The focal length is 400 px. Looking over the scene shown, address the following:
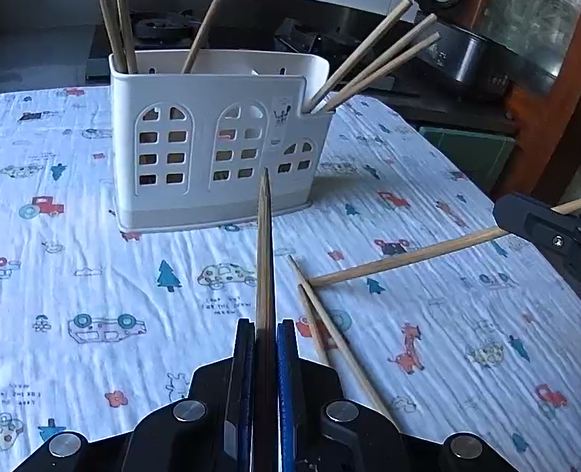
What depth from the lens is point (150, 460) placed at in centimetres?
6.3

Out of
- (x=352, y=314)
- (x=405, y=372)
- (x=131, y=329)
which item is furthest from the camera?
(x=352, y=314)

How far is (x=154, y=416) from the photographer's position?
75 millimetres

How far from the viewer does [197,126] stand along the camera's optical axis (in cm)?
29.2

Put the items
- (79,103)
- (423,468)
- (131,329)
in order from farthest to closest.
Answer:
(79,103) → (131,329) → (423,468)

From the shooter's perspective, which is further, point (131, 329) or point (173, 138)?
point (173, 138)

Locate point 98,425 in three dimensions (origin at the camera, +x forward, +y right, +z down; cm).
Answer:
(20.4, -11.5, 11.6)

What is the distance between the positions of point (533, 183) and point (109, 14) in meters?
1.186

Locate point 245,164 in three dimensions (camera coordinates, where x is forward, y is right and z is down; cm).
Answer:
(33.9, -3.8, -6.1)

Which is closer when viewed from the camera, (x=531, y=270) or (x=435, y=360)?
(x=435, y=360)

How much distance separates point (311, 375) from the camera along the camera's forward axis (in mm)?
98

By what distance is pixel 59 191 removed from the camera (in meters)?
0.353

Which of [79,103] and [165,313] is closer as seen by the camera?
[165,313]

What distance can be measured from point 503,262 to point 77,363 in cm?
44.4

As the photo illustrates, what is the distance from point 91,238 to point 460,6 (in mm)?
1352

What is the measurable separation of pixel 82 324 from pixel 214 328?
9.6 centimetres

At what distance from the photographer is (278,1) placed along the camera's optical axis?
1054 millimetres

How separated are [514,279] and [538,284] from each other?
1.55 inches

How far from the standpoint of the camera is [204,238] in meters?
0.350

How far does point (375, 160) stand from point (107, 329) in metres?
0.411

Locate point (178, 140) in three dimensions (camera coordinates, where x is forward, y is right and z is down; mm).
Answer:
(296, -86, -74)

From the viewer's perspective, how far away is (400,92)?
0.896 m

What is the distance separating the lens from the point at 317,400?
0.292ft
